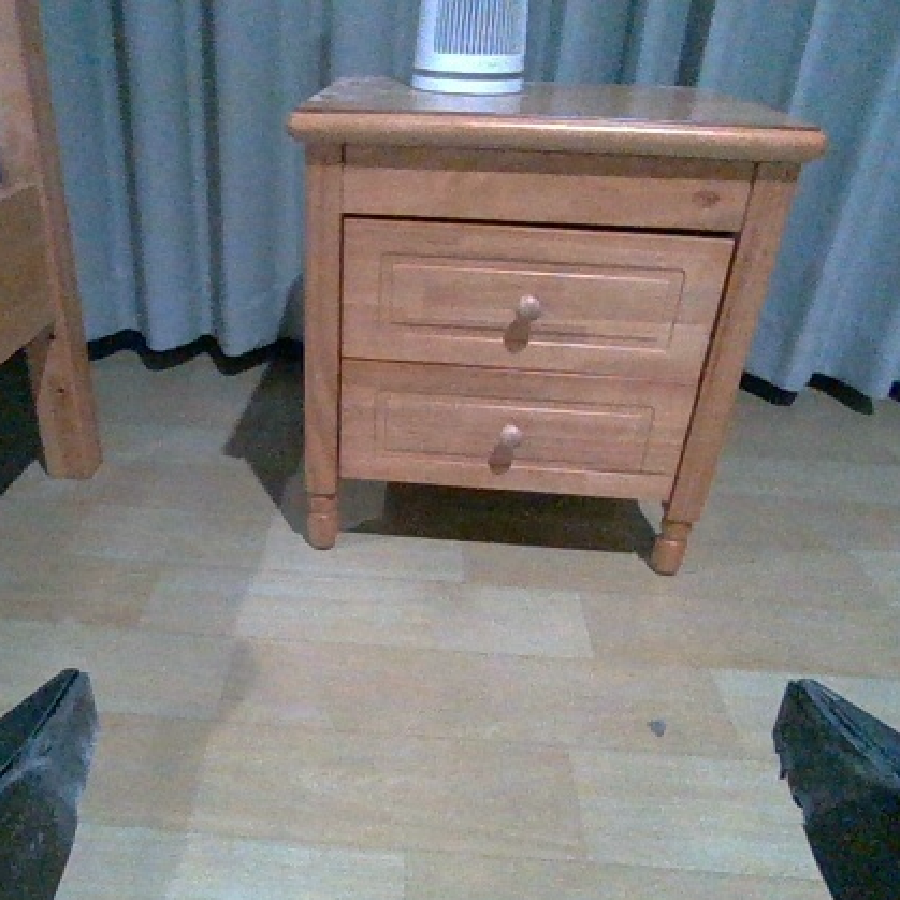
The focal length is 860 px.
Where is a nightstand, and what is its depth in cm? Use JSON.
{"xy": [540, 263], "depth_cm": 80.2}
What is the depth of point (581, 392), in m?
0.861
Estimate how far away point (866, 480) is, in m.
1.212
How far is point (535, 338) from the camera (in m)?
0.838
